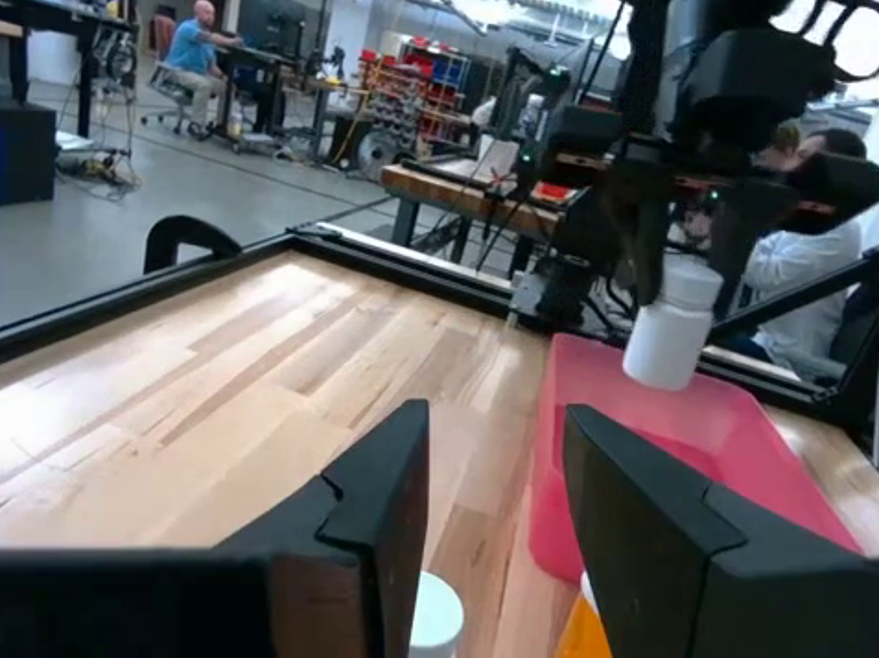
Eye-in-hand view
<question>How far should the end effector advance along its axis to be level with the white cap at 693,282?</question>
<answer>around 8.6 in</answer>
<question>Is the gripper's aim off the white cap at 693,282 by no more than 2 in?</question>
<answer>nope</answer>
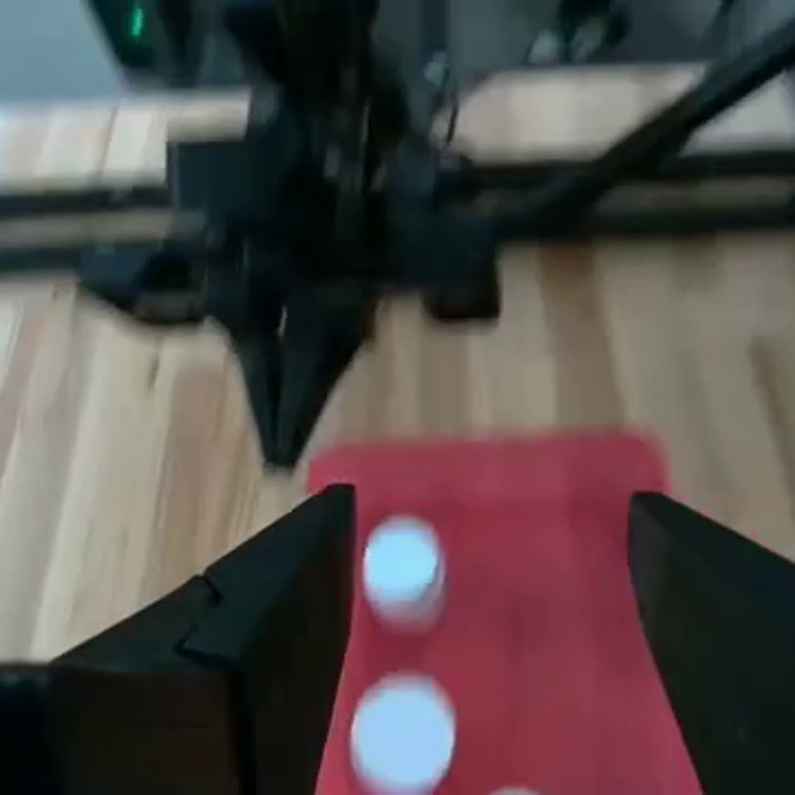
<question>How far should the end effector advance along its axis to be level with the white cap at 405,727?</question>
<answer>around 5.8 in</answer>
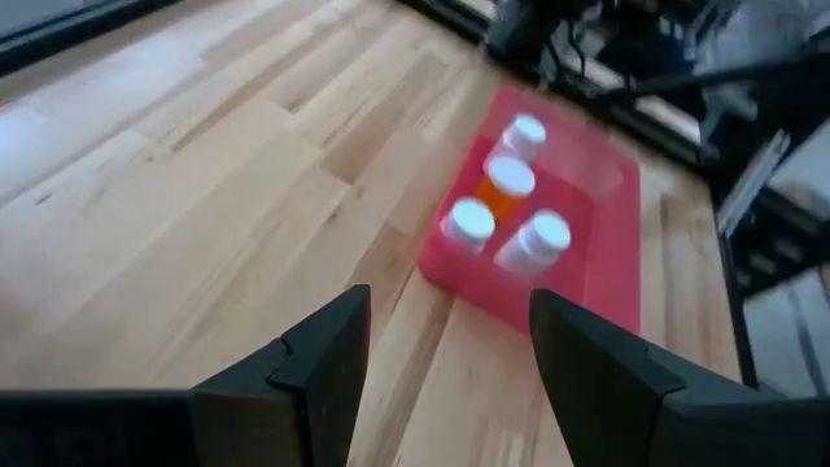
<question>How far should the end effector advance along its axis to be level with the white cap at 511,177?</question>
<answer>around 11.1 in</answer>
